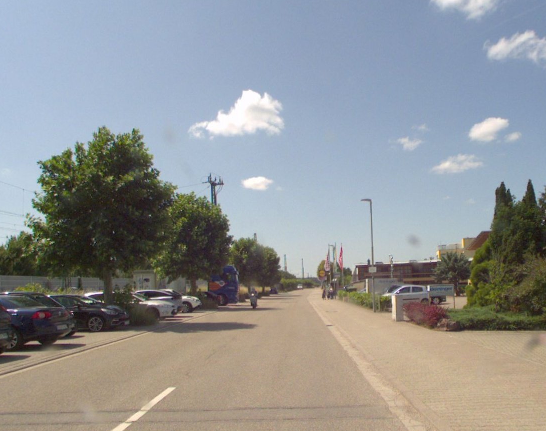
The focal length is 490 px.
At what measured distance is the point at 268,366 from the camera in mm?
9114

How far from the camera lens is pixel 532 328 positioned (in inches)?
560

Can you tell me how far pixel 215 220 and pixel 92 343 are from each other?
23206 millimetres

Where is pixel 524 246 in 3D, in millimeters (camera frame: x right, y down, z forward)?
(9638, 1159, 17869)

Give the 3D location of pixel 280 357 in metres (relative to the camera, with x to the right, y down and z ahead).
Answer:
(0.18, 3.04, 10.18)

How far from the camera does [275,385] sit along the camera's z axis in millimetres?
7256

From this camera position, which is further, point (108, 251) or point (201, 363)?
point (108, 251)

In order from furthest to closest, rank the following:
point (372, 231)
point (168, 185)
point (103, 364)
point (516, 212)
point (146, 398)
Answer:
point (372, 231), point (168, 185), point (516, 212), point (103, 364), point (146, 398)

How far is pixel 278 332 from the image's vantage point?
16436 millimetres

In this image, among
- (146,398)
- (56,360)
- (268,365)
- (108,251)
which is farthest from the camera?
(108,251)

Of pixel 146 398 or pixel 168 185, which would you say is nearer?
pixel 146 398

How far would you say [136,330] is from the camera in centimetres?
1827

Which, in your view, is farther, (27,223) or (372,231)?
(372,231)

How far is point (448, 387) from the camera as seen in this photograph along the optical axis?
6468 mm

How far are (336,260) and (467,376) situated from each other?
66831mm

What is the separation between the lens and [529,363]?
327 inches

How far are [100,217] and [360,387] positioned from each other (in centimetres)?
1558

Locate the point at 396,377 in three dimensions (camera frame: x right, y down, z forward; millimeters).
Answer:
(1987, 2547, 7367)

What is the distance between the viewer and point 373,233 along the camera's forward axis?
91.6ft

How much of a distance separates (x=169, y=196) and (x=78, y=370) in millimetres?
13202

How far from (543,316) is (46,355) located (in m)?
14.0

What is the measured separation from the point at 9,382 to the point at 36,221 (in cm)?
1346

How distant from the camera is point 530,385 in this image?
21.3 feet
